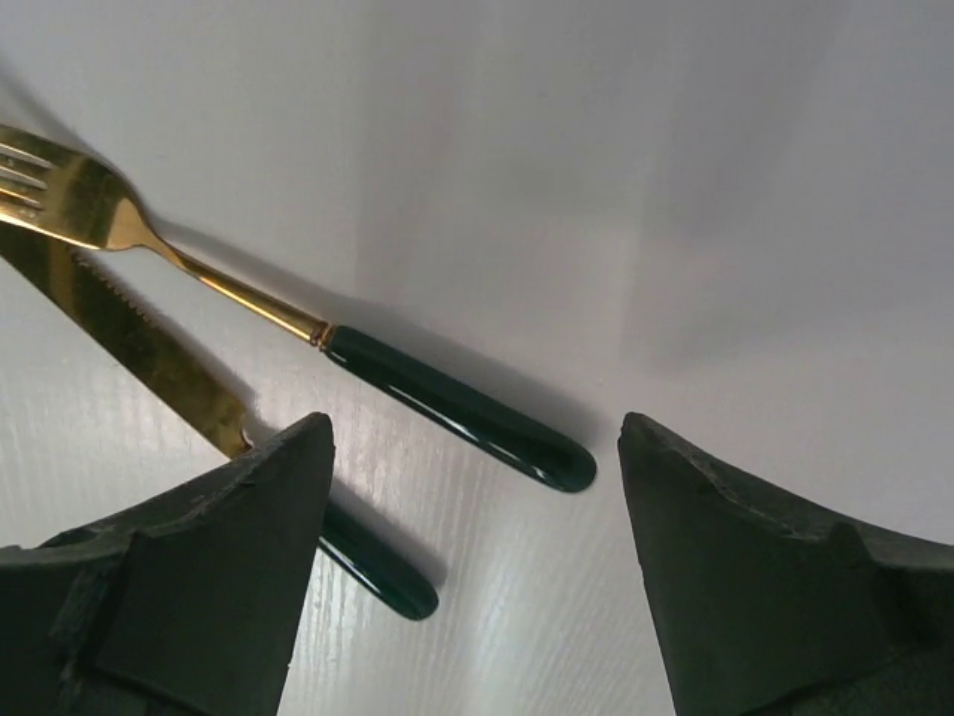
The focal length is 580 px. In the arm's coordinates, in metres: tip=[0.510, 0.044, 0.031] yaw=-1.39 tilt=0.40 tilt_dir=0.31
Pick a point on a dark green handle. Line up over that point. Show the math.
Dark green handle: pixel (501, 431)
Spot straight below the gripper: (476, 403)
Error right in the image ≈ 0.008 m
Error up in the image ≈ -0.008 m
Image right, in the arm's axes = (cos(yaw), sin(yaw)) = (cos(-1.39), sin(-1.39)) = (0.180, -0.984)
Image up, in the arm's axes = (-sin(yaw), cos(yaw)) = (0.984, 0.180)
Move = error right · image right + error up · image up = 0.008 · (0.180, -0.984) + (-0.008) · (0.984, 0.180) = (-0.006, -0.009) m
Target = tip + move = (0.510, 0.044) + (-0.006, -0.009) = (0.504, 0.035) m
Distance to move = √((-0.006)² + (-0.009)²) = 0.011 m
Already lined up (within 0.02 m)? 0.011 < 0.02, so yes
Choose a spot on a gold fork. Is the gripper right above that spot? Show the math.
Gold fork: pixel (61, 193)
Spot straight below the gripper: (476, 403)
Error right in the image ≈ -0.098 m
Error up in the image ≈ 0.054 m
Image right, in the arm's axes = (cos(yaw), sin(yaw)) = (cos(-1.39), sin(-1.39)) = (0.180, -0.984)
Image up, in the arm's axes = (-sin(yaw), cos(yaw)) = (0.984, 0.180)
Move = error right · image right + error up · image up = -0.098 · (0.180, -0.984) + 0.054 · (0.984, 0.180) = (0.035, 0.106) m
Target = tip + move = (0.510, 0.044) + (0.035, 0.106) = (0.545, 0.150) m
Distance to move = √(0.035² + 0.106²) = 0.112 m
Lined up (within 0.02 m)? 0.112 ≥ 0.02, so no
